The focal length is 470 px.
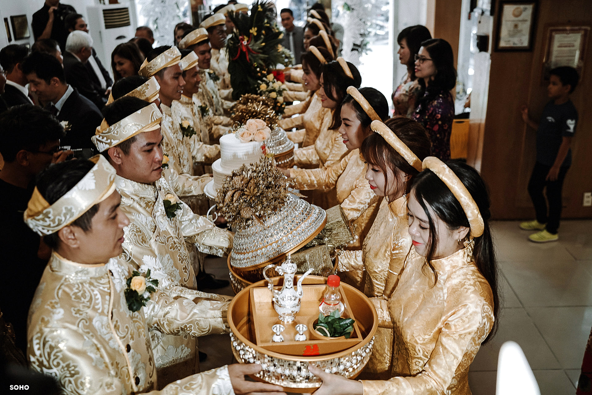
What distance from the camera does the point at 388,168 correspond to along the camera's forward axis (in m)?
2.38

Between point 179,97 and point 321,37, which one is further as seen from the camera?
point 321,37

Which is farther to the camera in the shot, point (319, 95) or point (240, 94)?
point (240, 94)

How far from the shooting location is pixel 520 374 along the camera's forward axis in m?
2.56

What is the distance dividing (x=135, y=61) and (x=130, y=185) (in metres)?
2.89

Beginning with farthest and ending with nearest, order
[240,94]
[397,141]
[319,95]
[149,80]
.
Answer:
1. [240,94]
2. [319,95]
3. [149,80]
4. [397,141]

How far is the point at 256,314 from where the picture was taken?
1.94m

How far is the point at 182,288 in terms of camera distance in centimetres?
225

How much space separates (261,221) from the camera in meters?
2.11

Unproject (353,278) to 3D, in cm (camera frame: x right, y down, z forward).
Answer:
(34, 48, 278)

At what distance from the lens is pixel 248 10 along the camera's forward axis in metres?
5.98

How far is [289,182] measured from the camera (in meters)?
2.34

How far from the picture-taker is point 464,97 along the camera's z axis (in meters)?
7.51

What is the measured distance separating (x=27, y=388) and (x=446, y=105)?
153 inches

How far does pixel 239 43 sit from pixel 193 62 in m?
1.28

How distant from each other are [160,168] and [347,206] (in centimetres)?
125

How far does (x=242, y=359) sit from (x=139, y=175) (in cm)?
104

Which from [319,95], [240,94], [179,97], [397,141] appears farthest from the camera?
[240,94]

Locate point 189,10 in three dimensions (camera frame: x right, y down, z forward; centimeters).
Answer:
(-214, -375, 947)

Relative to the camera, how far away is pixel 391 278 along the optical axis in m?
2.31

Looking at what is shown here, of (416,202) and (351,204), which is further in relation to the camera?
(351,204)

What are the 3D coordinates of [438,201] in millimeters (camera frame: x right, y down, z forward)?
(530, 17, 1748)

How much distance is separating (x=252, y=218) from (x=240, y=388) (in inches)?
28.4
